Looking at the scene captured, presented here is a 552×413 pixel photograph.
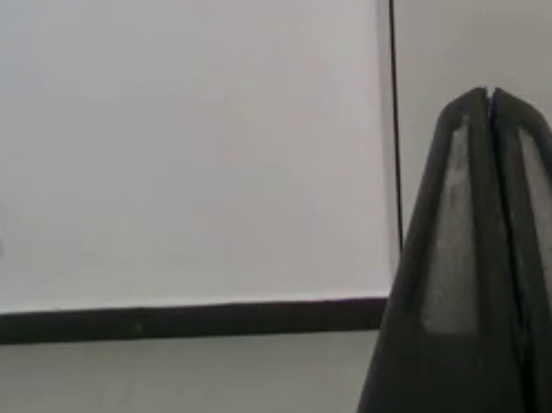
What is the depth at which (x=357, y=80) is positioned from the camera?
0.773m

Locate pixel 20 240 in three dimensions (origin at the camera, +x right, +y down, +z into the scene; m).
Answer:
(-0.308, 0.039, 0.990)

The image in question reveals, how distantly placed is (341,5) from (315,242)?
0.342m

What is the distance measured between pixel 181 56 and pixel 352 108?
0.619ft

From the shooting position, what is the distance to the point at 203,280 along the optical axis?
3.321ft

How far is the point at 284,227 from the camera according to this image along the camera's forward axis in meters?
0.936

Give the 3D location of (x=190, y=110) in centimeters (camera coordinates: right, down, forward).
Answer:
(-9.1, -10.7, 82.5)

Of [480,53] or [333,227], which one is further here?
[333,227]

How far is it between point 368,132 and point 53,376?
566 mm

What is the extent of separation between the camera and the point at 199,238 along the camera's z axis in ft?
3.151

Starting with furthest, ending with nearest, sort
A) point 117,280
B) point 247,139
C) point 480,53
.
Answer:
1. point 117,280
2. point 247,139
3. point 480,53

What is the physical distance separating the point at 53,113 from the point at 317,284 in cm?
39.4

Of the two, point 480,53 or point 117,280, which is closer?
point 480,53

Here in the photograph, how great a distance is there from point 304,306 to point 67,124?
38.9 cm

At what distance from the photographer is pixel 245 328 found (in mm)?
1057

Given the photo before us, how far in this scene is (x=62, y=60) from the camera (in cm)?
79.7

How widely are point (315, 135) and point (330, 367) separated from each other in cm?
35.1

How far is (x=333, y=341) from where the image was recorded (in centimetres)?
103.4

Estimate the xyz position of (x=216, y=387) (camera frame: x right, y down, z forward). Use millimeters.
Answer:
(-73, 239, 1021)

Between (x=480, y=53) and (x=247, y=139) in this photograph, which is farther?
(x=247, y=139)

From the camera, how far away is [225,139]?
0.847 m

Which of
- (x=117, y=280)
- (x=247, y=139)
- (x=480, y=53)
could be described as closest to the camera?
(x=480, y=53)

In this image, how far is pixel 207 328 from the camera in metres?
1.063
